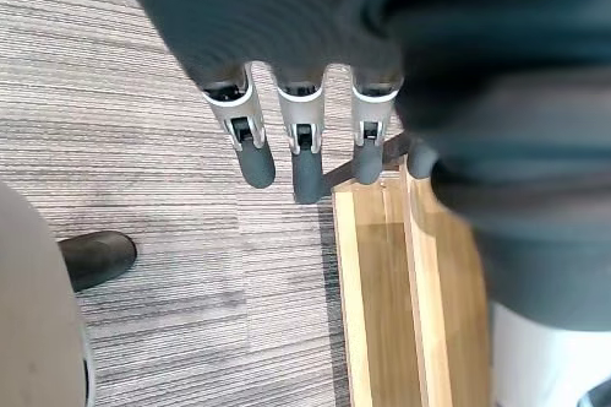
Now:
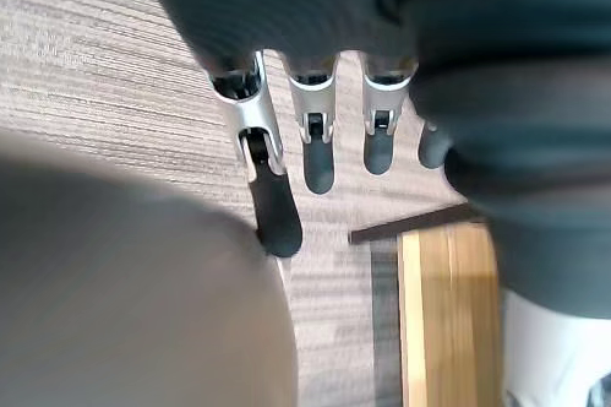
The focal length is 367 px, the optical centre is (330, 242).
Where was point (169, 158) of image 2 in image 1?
[111, 132]
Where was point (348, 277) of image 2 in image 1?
[296, 232]
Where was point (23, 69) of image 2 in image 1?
out of view
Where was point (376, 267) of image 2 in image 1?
[324, 221]
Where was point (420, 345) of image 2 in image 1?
[357, 287]
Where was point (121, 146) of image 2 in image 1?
[65, 124]
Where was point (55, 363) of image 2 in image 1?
out of view
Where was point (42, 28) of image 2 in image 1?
out of view
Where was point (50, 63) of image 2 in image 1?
out of view
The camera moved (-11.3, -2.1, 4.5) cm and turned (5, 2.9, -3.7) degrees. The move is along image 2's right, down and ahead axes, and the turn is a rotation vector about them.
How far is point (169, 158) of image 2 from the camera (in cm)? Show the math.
Same point in image 1: (111, 132)
Lens distortion: small
Without the rotation = (111, 132) rotated by (-5, -2.9, 3.7) degrees = (97, 149)
Parallax in x = 97 − 169 = -72 px
Pixels from centre = 97 − 330 = -233 px
Depth = (focal length × move right − pixels from centre × move ahead) / parallax = (367 × (-11.3) − (-233) × 4.5) / (-72) = (-4147.1 − (-1048.5)) / (-72) = -3098.6 / (-72) = 43.0 cm
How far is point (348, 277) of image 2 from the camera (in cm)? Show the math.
Same point in image 1: (296, 232)
Lens distortion: small
Without the rotation = (296, 232) rotated by (-5, -2.9, 3.7) degrees = (277, 261)
Parallax in x = 277 − 348 = -71 px
Pixels from centre = 277 − 330 = -53 px
Depth = (focal length × move right − pixels from centre × move ahead) / parallax = (367 × (-11.3) − (-53) × 4.5) / (-71) = (-4147.1 − (-238.5)) / (-71) = -3908.6 / (-71) = 55.1 cm
